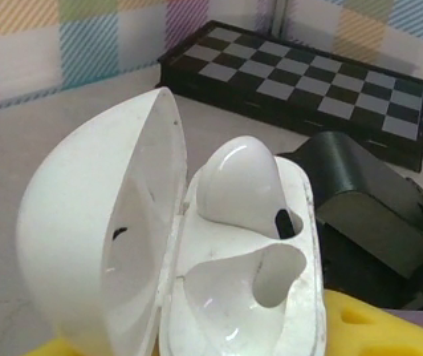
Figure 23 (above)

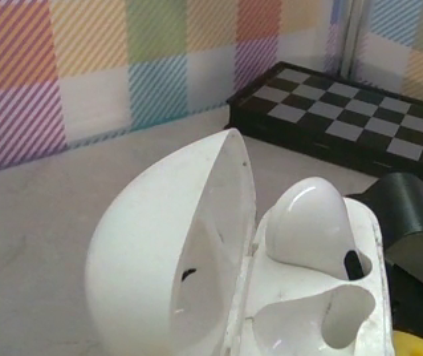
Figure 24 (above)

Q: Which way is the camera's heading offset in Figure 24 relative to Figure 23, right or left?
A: left
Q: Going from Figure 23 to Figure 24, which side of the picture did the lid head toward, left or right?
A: right
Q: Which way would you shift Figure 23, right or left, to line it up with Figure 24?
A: right
